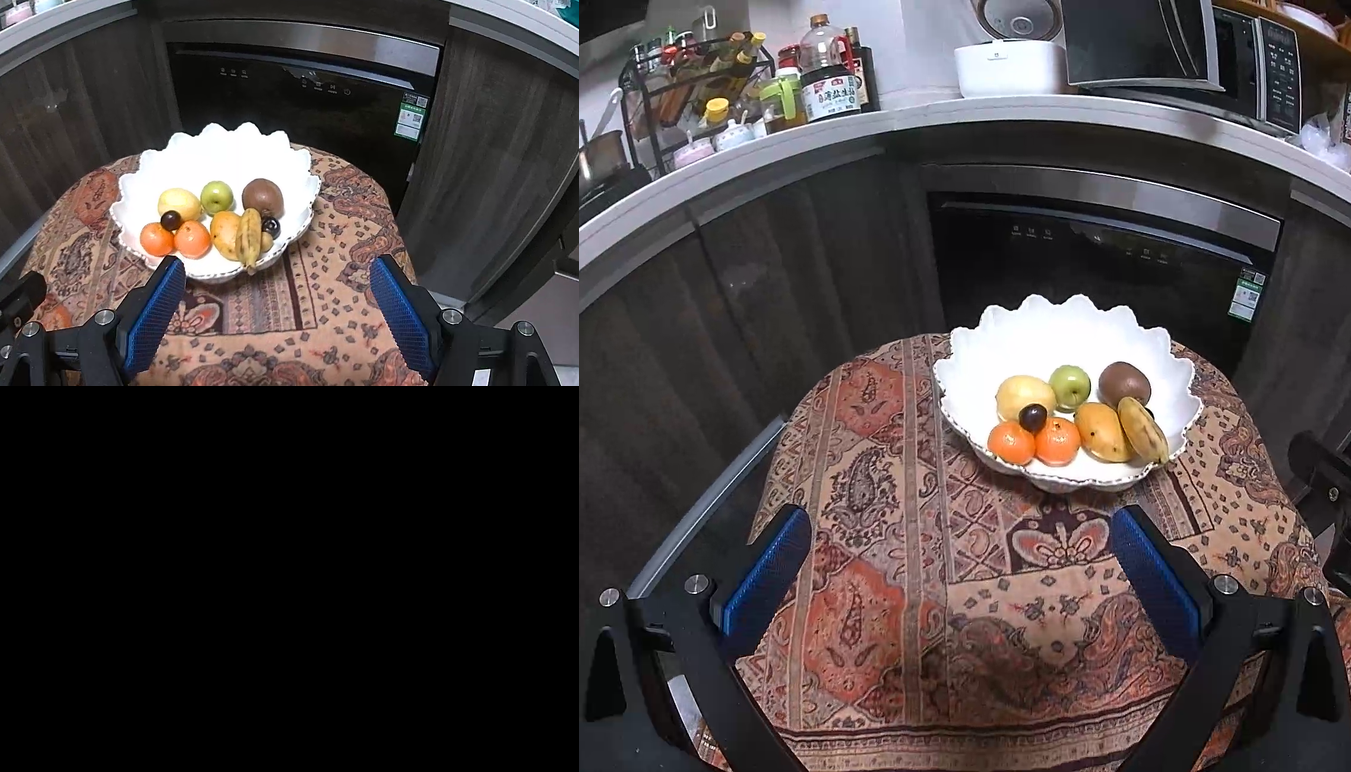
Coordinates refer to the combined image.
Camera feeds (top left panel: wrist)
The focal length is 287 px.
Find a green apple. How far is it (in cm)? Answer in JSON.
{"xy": [216, 196], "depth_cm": 38.5}
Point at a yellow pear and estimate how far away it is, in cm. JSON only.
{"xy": [179, 203], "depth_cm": 36.4}
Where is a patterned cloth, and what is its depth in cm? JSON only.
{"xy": [273, 348], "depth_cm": 26.8}
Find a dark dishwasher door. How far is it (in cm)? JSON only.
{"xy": [301, 93], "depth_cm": 53.2}
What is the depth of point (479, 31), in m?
0.301
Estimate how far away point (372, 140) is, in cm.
51.8
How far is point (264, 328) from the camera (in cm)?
28.7
